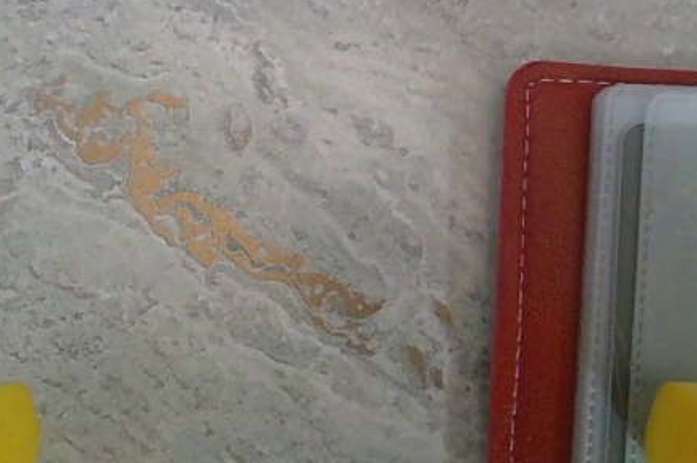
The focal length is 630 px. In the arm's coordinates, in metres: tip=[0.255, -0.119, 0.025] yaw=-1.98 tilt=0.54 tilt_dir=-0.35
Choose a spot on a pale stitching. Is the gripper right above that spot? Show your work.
Pale stitching: at (527, 95)
Where the gripper would land: (344, 397)
Error right in the image ≈ 0.031 m
Error up in the image ≈ 0.051 m
Image right, in the arm's axes = (cos(yaw), sin(yaw)) = (cos(-1.98), sin(-1.98)) = (-0.398, -0.917)
Image up, in the arm's axes = (-sin(yaw), cos(yaw)) = (0.917, -0.398)
Move = error right × image right + error up × image up = 0.031 × (-0.398, -0.917) + 0.051 × (0.917, -0.398) = (0.034, -0.049) m
New position = tip + move = (0.255, -0.119) + (0.034, -0.049) = (0.289, -0.168) m
Length of the move = √(0.034² + (-0.049)²) = 0.060 m
Lined up (within 0.02 m)? 0.060 ≥ 0.02, so no
